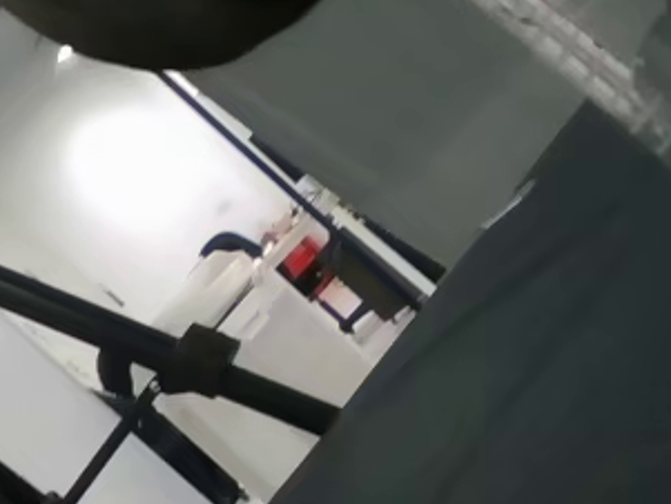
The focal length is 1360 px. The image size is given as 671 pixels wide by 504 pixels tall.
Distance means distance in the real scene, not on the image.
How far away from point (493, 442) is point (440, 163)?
160.0cm

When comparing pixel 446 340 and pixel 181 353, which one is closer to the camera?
pixel 446 340

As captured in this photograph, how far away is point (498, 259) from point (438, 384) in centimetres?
13.8

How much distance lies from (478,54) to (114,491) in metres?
1.233

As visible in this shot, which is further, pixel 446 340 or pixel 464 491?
pixel 446 340

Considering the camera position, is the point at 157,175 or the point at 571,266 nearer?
the point at 571,266

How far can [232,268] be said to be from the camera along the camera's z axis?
2.845m

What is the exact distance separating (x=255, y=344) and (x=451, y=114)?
97.2cm

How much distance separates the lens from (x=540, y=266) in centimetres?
57.5

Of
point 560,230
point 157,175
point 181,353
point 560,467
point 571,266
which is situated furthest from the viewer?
point 157,175

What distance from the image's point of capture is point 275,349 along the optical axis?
279.8cm

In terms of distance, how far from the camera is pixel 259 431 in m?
2.854

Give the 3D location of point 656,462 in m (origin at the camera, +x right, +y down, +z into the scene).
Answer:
(0.066, 0.044, 0.290)

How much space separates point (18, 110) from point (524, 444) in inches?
335.66

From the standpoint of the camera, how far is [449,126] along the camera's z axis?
196.6 cm

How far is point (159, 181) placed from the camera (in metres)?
8.626

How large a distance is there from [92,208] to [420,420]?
8.372 metres

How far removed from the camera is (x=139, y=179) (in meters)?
8.642

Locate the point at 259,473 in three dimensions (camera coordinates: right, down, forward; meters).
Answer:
(-0.160, 0.474, 2.878)

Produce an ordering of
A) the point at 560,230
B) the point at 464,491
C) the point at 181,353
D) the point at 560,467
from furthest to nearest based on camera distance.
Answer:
the point at 181,353 > the point at 560,230 > the point at 464,491 > the point at 560,467

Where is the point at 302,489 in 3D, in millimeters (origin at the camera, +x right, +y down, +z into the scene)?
(-15, 110, 626)

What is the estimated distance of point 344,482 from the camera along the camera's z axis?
1.817 ft

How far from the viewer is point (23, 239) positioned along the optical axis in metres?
8.801
